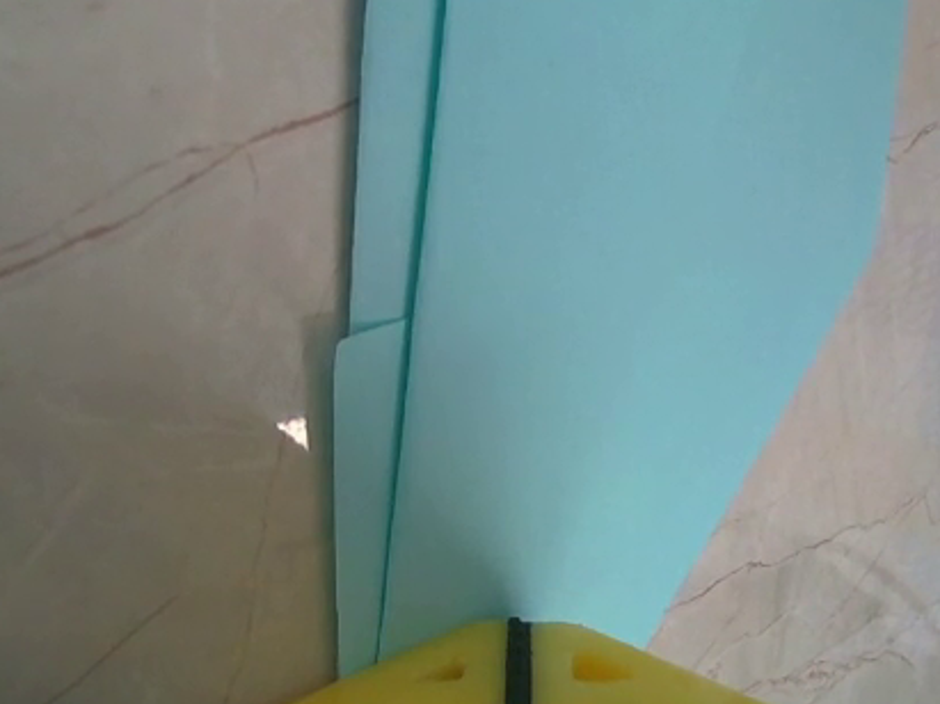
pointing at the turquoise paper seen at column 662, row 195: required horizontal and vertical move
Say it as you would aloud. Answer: Two centimetres to the right / four centimetres up
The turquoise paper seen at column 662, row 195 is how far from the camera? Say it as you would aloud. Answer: Ten centimetres
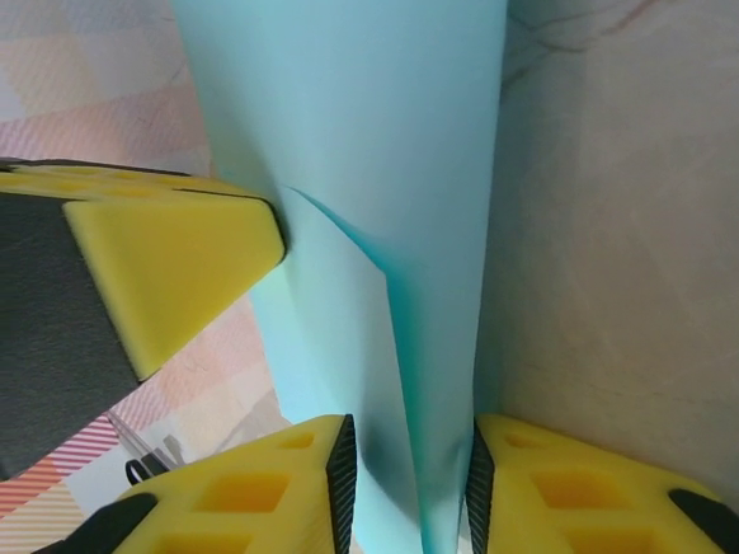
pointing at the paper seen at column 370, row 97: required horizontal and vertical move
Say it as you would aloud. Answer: One centimetre to the left / six centimetres up
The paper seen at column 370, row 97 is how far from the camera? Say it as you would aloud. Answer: Eight centimetres
